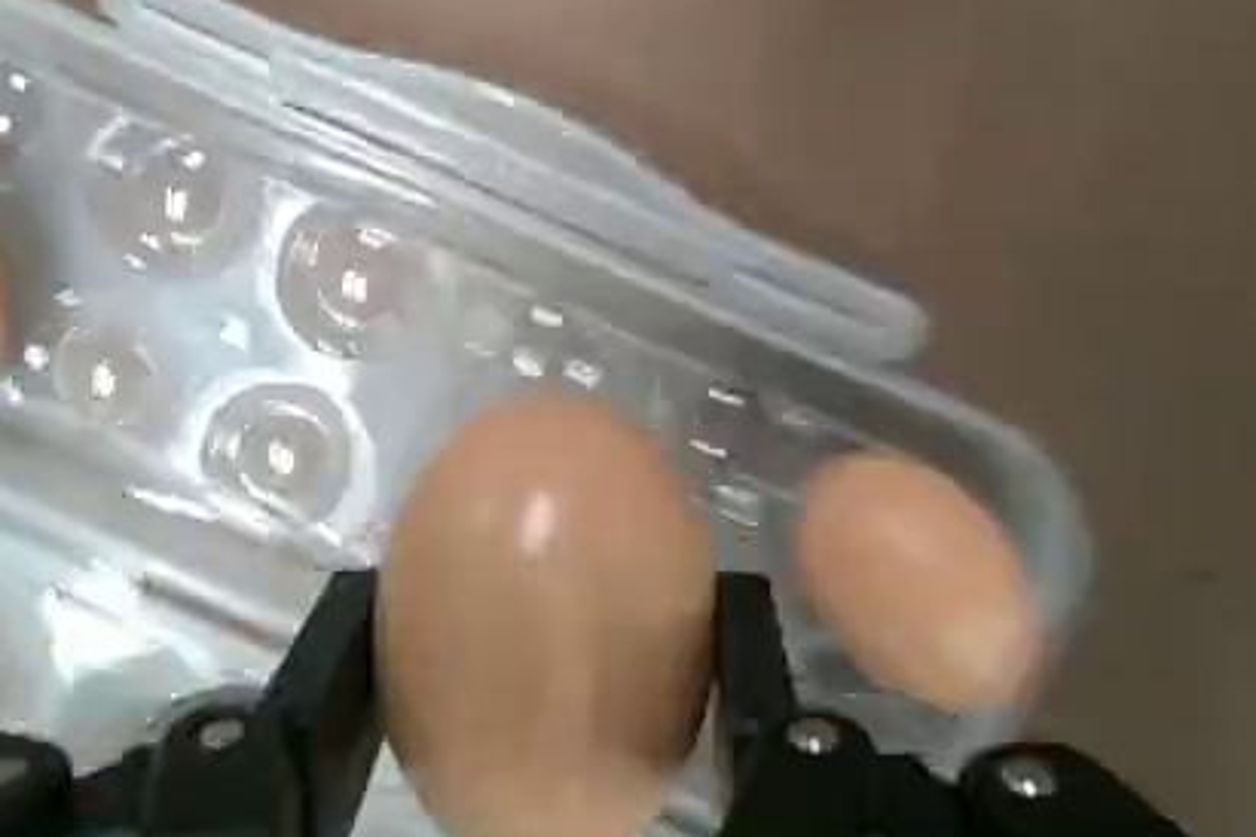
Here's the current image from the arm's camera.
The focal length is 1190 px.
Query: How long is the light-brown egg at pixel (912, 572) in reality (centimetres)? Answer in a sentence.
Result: It comes to about 6.2 centimeters.
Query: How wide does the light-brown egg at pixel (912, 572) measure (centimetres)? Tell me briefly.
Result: Something like 4.2 centimeters.
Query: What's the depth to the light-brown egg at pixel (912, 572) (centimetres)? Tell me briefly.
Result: 25.2 centimeters, roughly.
